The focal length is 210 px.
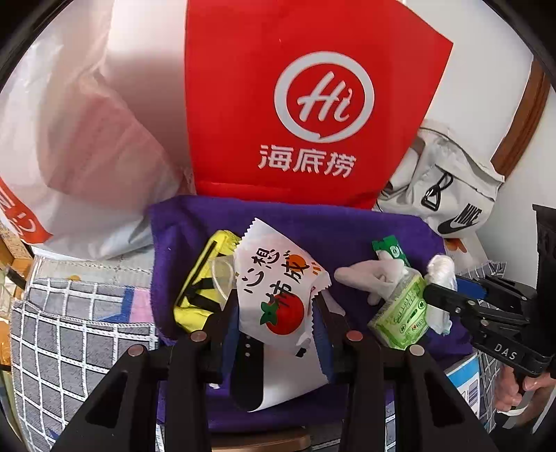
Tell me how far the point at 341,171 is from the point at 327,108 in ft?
0.24

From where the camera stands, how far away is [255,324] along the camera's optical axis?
104 mm

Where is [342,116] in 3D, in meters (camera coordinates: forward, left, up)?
(0.154, -0.058, 0.107)

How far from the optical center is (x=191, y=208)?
0.670ft

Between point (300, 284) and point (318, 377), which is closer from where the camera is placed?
point (300, 284)

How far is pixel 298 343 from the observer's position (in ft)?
0.36

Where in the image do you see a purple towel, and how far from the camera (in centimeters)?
(312, 226), 24.3 centimeters

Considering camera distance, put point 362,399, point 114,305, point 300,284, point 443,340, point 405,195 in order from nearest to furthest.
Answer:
point 362,399, point 300,284, point 114,305, point 443,340, point 405,195

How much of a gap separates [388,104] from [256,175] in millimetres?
147

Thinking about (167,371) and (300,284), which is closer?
(167,371)

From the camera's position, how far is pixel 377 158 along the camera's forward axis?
0.20m

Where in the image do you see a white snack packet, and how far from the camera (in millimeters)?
[278, 306], 106 millimeters

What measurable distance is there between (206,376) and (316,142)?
189 mm

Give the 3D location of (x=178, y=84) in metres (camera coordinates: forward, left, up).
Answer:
(0.188, 0.117, 0.191)

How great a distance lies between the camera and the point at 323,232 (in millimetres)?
248

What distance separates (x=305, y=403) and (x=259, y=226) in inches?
5.52

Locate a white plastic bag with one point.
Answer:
(69,139)

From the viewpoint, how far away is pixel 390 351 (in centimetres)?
7.1

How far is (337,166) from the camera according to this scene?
20.0 centimetres

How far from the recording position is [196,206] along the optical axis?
206mm

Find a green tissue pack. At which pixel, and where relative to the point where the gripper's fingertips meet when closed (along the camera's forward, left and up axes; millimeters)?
[399,313], offset (40, -119, -33)

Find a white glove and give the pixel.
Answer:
[371, 278]

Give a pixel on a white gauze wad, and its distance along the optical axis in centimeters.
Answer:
(441,274), 14.2 centimeters
